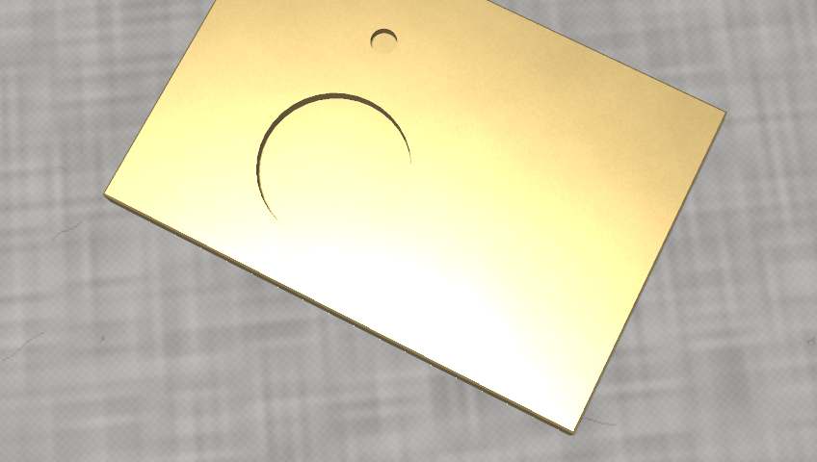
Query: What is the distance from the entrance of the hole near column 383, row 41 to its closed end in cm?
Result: 0.3
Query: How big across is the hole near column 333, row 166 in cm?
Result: 3.8
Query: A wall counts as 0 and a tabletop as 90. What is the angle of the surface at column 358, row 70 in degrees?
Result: 90
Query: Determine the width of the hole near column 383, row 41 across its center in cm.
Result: 0.7
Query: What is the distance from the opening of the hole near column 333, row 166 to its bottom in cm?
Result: 0.4
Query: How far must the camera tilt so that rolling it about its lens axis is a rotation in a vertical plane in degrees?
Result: 78
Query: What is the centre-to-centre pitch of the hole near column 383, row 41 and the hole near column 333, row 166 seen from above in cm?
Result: 3.5
